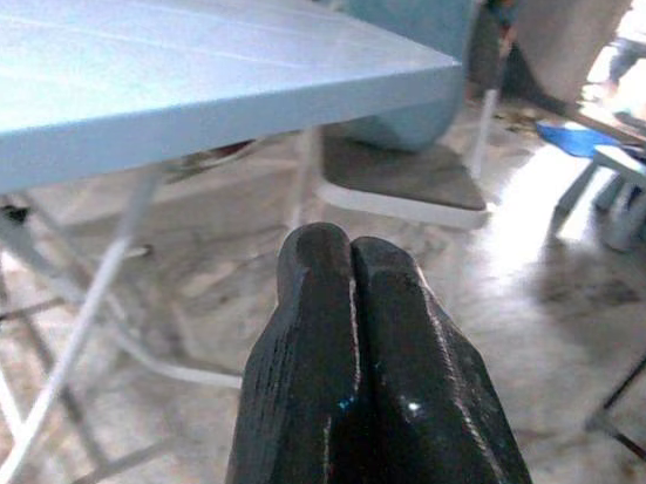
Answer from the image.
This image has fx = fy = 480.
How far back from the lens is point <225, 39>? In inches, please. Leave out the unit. 18.6
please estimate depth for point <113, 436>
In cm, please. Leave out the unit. 84.2
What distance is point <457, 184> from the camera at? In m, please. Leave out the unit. 1.004
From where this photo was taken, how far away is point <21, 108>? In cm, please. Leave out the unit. 29.4
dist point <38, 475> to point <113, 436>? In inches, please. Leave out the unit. 4.7
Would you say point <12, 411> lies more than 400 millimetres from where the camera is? Yes
